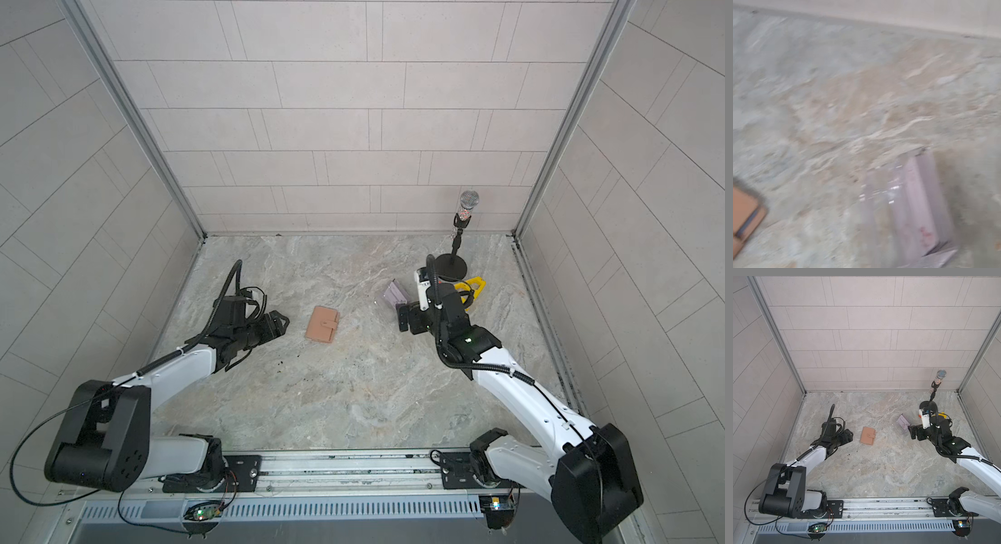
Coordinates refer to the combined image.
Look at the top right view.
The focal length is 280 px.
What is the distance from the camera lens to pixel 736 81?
0.51 m

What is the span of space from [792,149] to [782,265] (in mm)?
147

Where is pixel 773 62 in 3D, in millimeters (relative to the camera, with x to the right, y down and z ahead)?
(-151, -105, 523)

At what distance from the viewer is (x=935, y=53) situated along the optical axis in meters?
0.47

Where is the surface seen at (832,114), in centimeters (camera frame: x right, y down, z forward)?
(-4.7, -2.2, 42.3)

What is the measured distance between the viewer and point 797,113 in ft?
1.43

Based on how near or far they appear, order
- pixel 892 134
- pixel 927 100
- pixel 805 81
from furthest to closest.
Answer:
pixel 805 81 → pixel 927 100 → pixel 892 134

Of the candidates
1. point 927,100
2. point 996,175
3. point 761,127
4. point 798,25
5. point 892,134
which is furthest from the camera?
point 798,25

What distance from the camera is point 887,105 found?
41.5 centimetres

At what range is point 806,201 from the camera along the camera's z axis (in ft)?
1.13

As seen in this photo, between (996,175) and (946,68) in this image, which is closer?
(996,175)

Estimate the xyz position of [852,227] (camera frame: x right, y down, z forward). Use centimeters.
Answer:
(-1.6, 10.1, 31.0)

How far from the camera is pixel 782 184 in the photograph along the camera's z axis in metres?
0.36

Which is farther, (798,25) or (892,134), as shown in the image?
(798,25)

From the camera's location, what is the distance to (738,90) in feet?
1.61

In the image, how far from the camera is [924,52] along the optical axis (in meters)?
0.47

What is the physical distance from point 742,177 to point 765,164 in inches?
1.21

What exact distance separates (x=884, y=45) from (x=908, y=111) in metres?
0.15

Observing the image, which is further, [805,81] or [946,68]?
[805,81]

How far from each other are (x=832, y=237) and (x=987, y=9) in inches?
16.00

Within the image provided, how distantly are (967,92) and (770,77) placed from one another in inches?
12.28

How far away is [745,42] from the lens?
0.57 metres

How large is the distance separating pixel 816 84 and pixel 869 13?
0.18m
